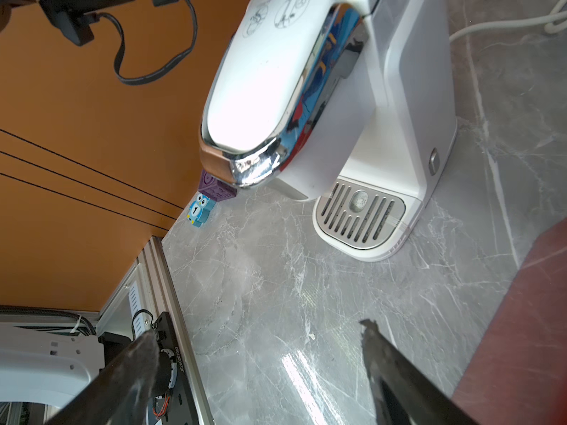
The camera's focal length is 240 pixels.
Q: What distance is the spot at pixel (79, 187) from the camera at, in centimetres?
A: Somewhere near 45.5 centimetres.
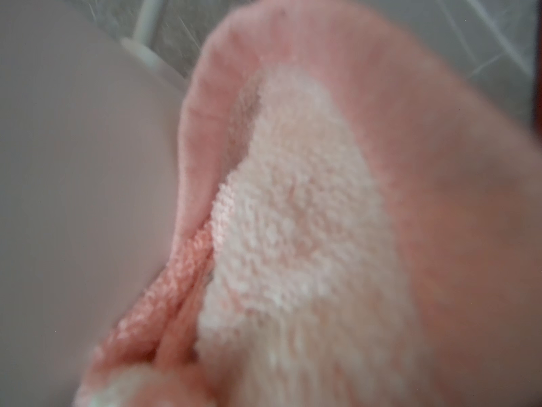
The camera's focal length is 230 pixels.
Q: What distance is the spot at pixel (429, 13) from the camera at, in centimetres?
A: Somewhere near 10.5 centimetres.
